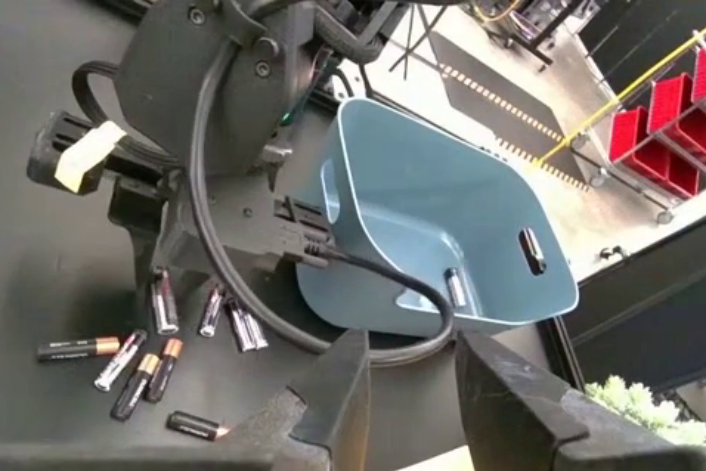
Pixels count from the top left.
Only counting the approach direction, the black-and-copper Duracell battery at pixel <93, 347> is forward of the fingertip plane by 16.3 cm.
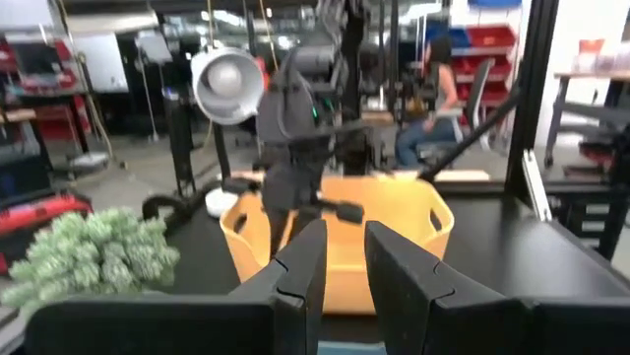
Only counting the approach direction, the yellow bin at pixel <399, 202> is forward of the fingertip plane by 39.3 cm.
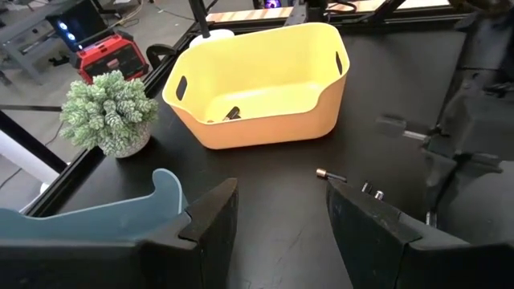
Only counting the approach direction, the black copper-tipped battery at pixel <322, 173> is forward of the fingertip plane by 26.0 cm.
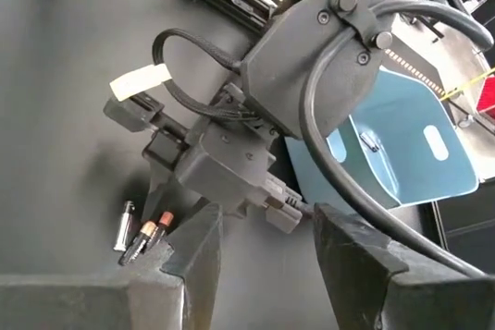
Only counting the approach direction, the black copper-tipped battery at pixel <166, 215> is forward of the fingertip plane by 13.1 cm.
